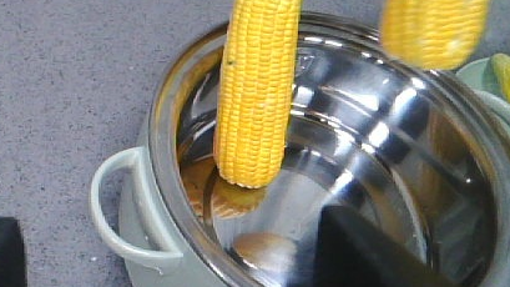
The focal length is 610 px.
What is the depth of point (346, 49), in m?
0.44
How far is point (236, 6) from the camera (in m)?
0.36
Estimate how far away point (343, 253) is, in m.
0.10
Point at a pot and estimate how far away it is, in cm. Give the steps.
Pixel: (392, 141)
Edges: (133, 286), (495, 99)
Apparent size = √((495 − 133)² + (286 − 99)²) = 407 px
Physical size ≈ 28.3 cm
Distance from the camera = focal length × physical size / apparent size = 610 × 28.3 / 407 = 42.4 cm
